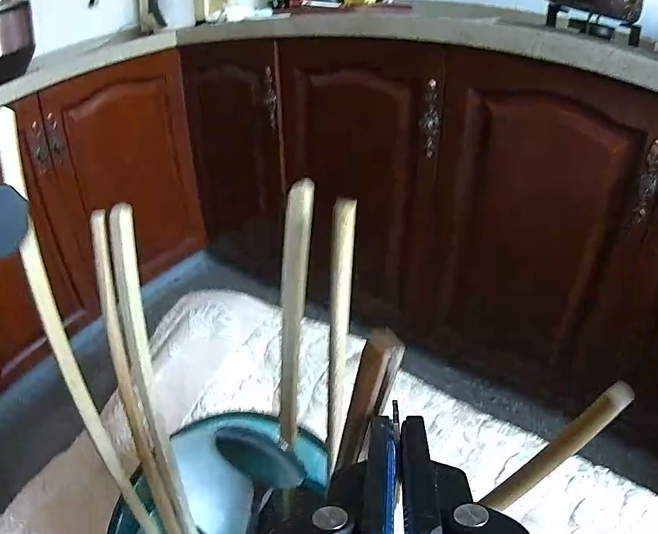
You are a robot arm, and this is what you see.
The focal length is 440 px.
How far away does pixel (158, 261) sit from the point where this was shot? 1303 mm
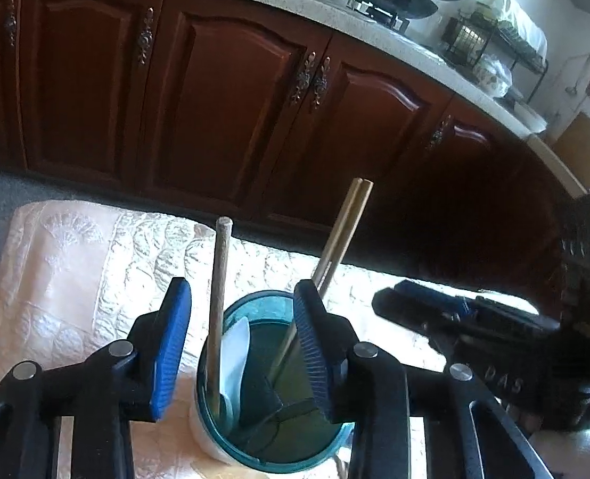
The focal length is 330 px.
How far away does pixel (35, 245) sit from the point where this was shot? 257 mm
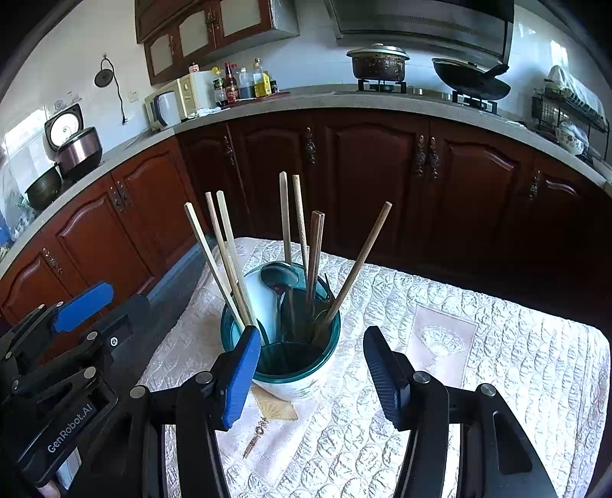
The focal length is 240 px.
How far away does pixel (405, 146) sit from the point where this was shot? 648 mm
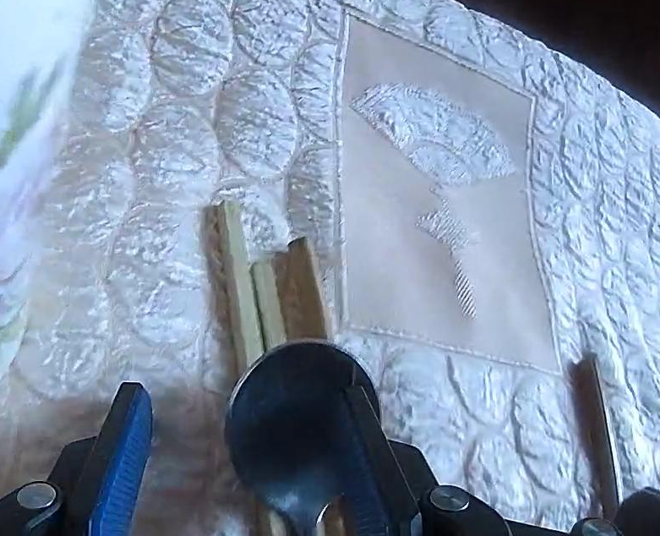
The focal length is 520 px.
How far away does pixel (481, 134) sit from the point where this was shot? 222 mm
